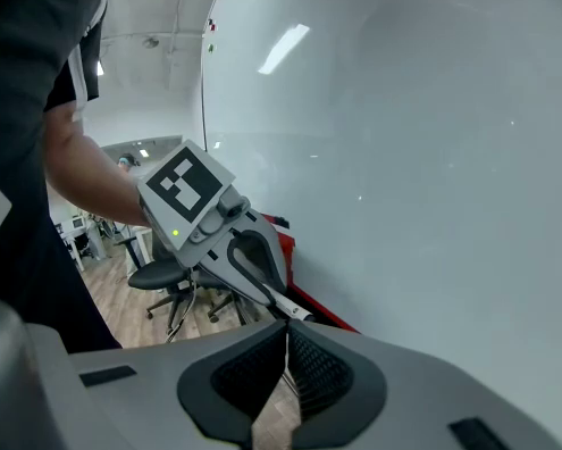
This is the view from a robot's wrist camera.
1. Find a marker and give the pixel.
(x=290, y=310)
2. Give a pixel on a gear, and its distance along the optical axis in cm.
no gear in this image
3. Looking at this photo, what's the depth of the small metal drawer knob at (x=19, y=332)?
not found
